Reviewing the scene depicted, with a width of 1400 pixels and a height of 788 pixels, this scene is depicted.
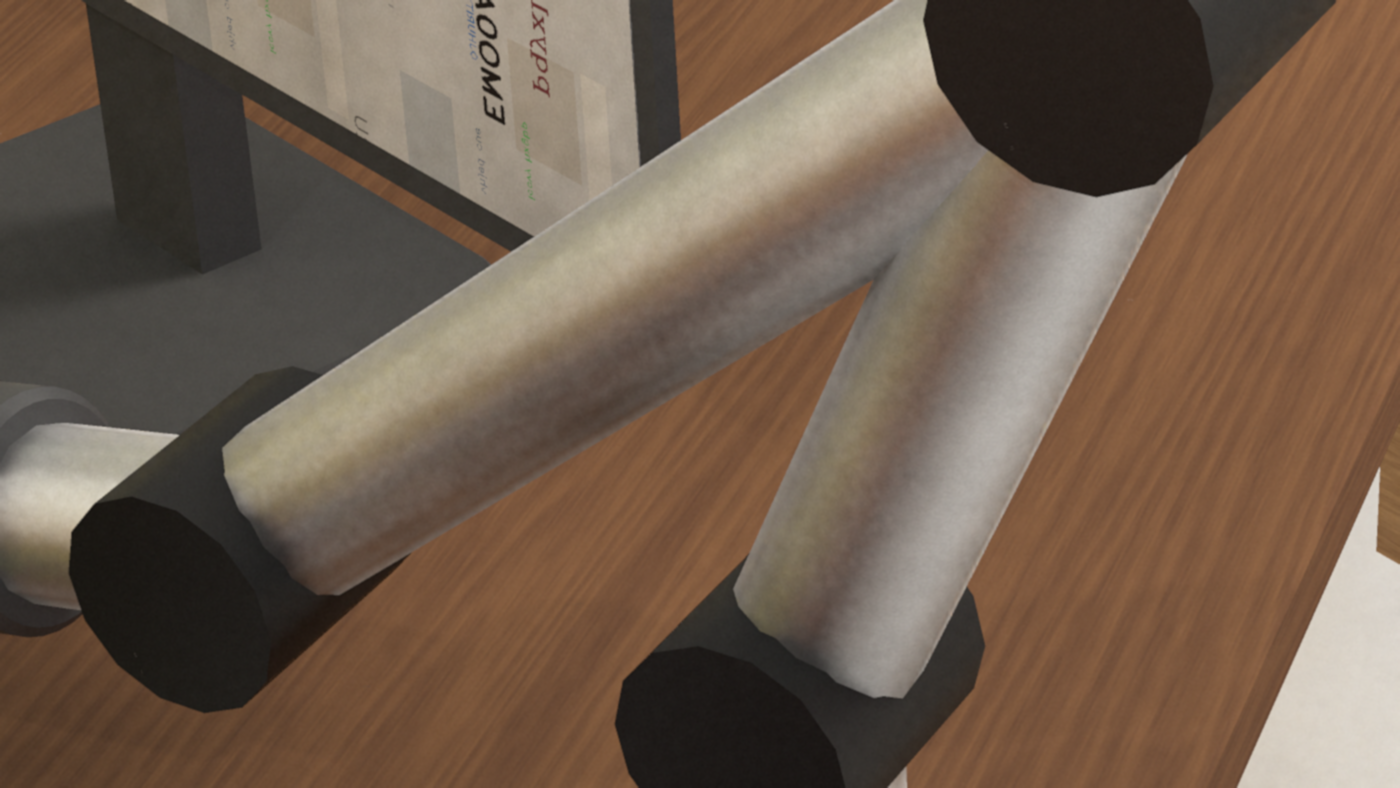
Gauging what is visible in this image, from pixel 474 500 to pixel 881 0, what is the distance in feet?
2.148

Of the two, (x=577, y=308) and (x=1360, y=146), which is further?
(x=1360, y=146)

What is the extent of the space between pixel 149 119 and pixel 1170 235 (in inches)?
14.09

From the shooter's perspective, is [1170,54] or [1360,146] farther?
[1360,146]

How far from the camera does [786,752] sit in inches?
36.34

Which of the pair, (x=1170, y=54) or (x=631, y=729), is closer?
(x=1170, y=54)

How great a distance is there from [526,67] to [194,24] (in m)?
0.191

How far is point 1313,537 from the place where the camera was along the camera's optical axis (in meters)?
1.244

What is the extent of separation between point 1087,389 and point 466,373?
435mm

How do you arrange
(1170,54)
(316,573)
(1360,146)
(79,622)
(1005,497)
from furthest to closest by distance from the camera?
(1360,146) → (79,622) → (316,573) → (1005,497) → (1170,54)

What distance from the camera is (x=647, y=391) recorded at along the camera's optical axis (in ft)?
2.990

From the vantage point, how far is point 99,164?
147.0 centimetres

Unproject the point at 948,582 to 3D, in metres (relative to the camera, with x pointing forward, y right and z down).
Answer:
(0.906, 0.056, 0.043)

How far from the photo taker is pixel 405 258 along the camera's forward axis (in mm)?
1400

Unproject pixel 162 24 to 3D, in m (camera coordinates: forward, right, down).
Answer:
(1.329, -0.178, -0.122)

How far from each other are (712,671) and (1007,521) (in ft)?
1.150

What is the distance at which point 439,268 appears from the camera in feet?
4.570

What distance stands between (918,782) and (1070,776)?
0.043m

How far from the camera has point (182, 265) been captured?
4.606ft

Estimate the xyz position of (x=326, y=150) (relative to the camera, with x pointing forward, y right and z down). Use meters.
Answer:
(1.492, -0.139, -0.091)

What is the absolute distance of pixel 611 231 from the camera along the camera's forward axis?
89.2cm

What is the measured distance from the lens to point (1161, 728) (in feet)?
3.820

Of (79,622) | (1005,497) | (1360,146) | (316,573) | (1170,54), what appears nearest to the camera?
(1170,54)
